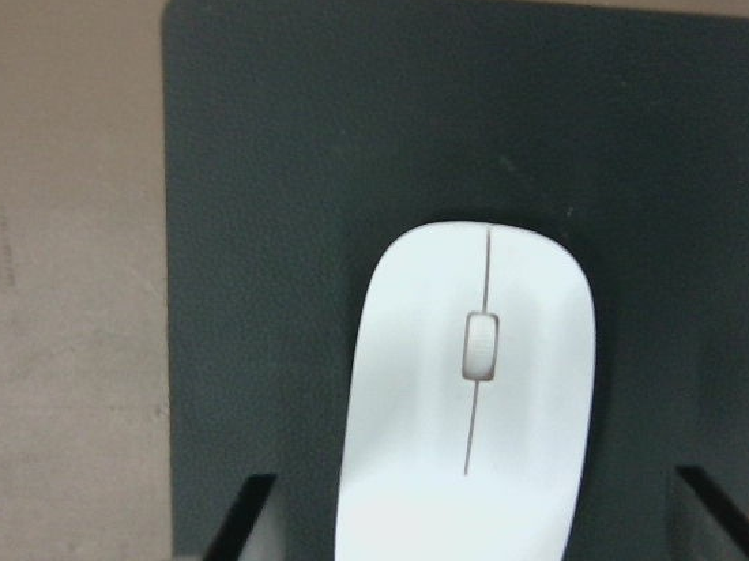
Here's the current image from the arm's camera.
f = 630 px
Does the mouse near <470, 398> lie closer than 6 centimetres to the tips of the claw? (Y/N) Y
